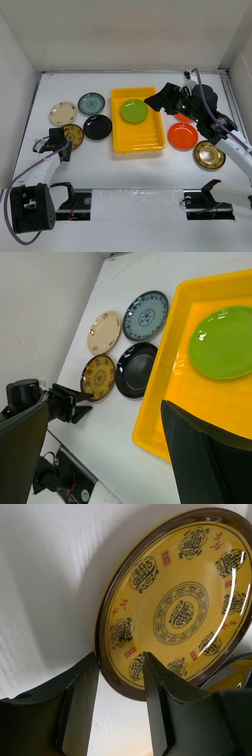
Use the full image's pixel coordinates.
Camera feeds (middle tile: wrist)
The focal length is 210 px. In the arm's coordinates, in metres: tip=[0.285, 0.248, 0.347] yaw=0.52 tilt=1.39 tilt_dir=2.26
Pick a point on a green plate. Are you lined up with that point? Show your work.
Green plate: pixel (231, 341)
Going straight down, the gripper lands at: (230, 447)
Gap right in the image ≈ 0.052 m
Gap up in the image ≈ 0.191 m
Image right, in the arm's axes = (cos(yaw), sin(yaw)) = (cos(0.52), sin(0.52)) = (0.868, 0.497)
Image up, in the arm's axes = (-sin(yaw), cos(yaw)) = (-0.497, 0.868)
Move = gap right · image right + gap up · image up = 0.052 · (0.868, 0.497) + 0.191 · (-0.497, 0.868) = (-0.050, 0.192) m
New position = tip + move = (0.285, 0.248) + (-0.050, 0.192) = (0.235, 0.440) m
Distance to move = √((-0.050)² + 0.192²) = 0.198 m
Lined up (within 0.02 m)? 0.198 ≥ 0.02, so no
